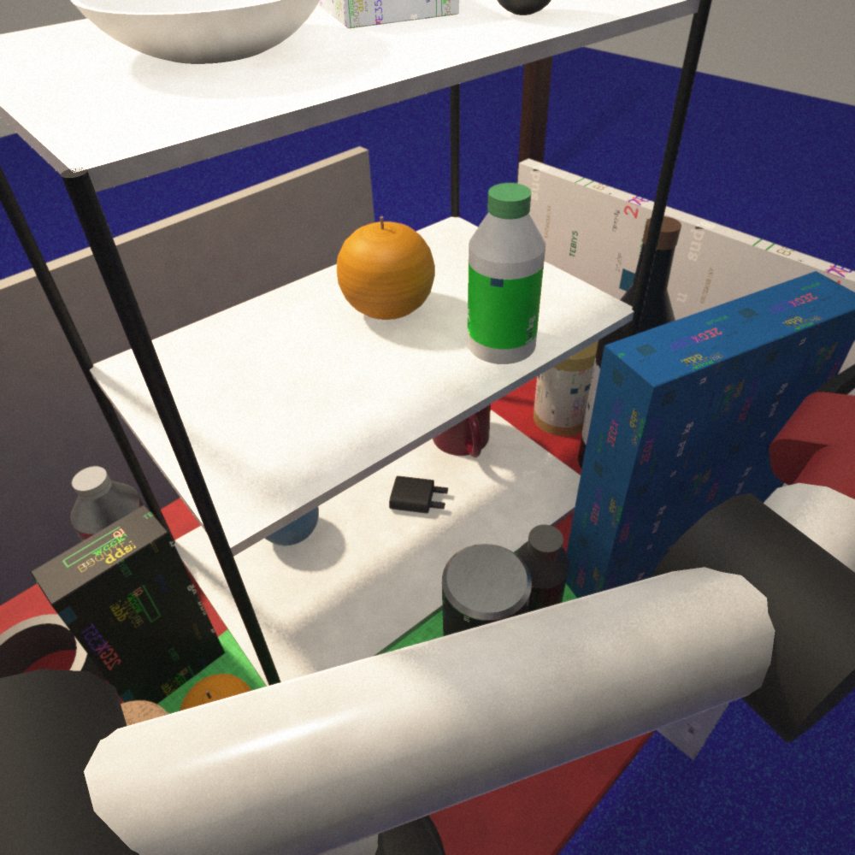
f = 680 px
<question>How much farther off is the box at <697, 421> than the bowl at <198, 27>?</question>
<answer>~188 mm</answer>
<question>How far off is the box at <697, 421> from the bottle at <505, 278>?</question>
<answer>~177 mm</answer>
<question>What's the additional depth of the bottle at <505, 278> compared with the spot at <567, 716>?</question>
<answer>~206 mm</answer>
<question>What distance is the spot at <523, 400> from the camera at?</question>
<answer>~886 mm</answer>
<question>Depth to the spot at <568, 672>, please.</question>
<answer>~288 mm</answer>
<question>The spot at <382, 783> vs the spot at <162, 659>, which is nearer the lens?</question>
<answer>the spot at <382, 783></answer>
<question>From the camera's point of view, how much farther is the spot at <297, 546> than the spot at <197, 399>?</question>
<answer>~188 mm</answer>
